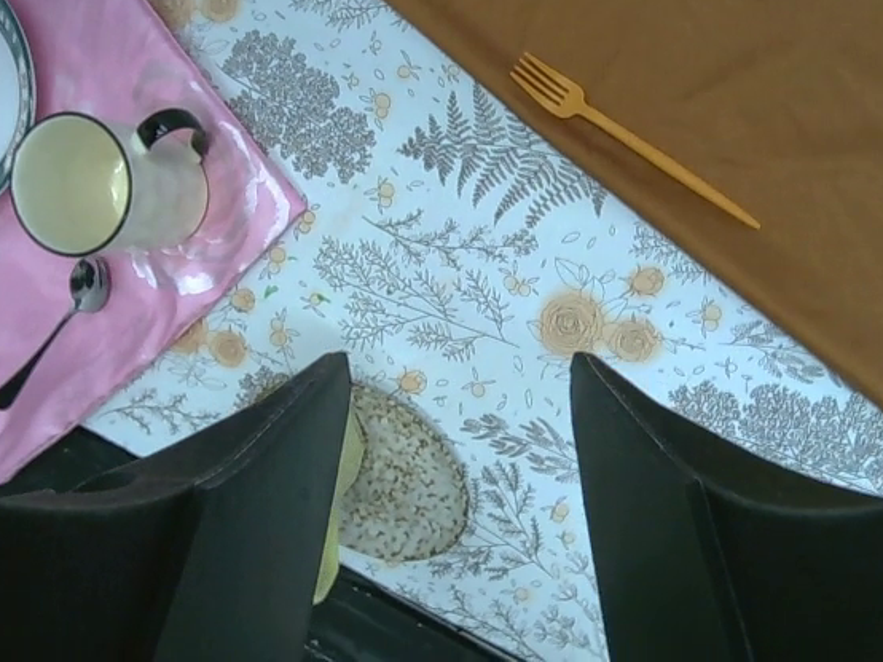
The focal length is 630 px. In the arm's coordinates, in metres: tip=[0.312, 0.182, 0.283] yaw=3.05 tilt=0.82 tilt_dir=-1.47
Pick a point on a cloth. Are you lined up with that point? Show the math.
Cloth: pixel (107, 59)
Where the gripper would land if lowered vertically: (549, 287)
Gap right in the picture: about -0.315 m
Gap up in the picture: about 0.162 m
Picture right, in the arm's axes = (cos(yaw), sin(yaw)) = (cos(3.05), sin(3.05)) = (-0.996, 0.091)
Picture up, in the arm's axes = (-sin(yaw), cos(yaw)) = (-0.091, -0.996)
Move = gap right * picture right + gap up * picture up = -0.315 * (-0.996, 0.091) + 0.162 * (-0.091, -0.996) = (0.299, -0.190) m
Goal = tip + move = (0.312, 0.182) + (0.299, -0.190) = (0.611, -0.008) m
Length of the move = sqrt(0.299^2 + (-0.190)^2) = 0.354 m
Lined up (within 0.02 m)? 0.354 >= 0.02, so no
